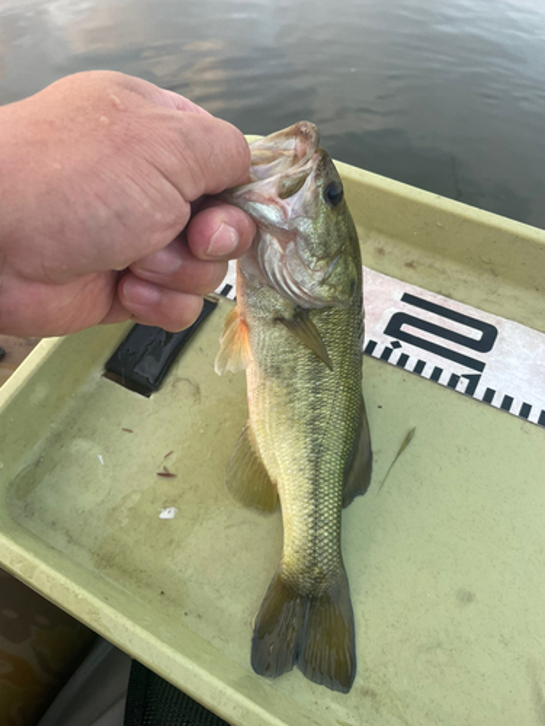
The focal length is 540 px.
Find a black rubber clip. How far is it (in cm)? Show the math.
Position in the image: (150, 355)
Endpoints: (115, 381), (217, 304)
Span in the image = sqrt((217 - 115)**2 + (381 - 304)**2) = 128 px
Real span ~ 6.5 cm
Distance = focal length * real span / span in the image = 540 * 6.5 / 128 = 27.4 cm
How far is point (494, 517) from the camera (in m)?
0.242
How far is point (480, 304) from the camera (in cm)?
30.3
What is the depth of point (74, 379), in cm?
26.8
